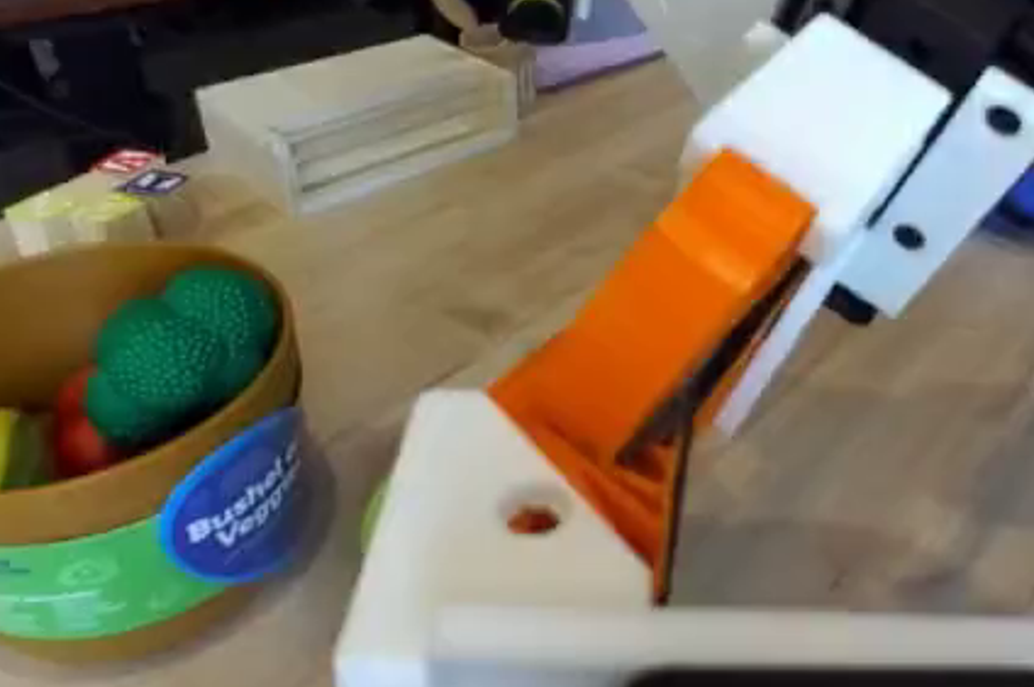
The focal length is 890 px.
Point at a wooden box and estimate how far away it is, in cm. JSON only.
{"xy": [330, 127], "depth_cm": 57.6}
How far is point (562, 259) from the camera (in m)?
0.541
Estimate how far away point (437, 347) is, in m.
0.465
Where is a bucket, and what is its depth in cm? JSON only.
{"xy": [49, 559], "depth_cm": 26.2}
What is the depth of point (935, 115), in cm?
17.2
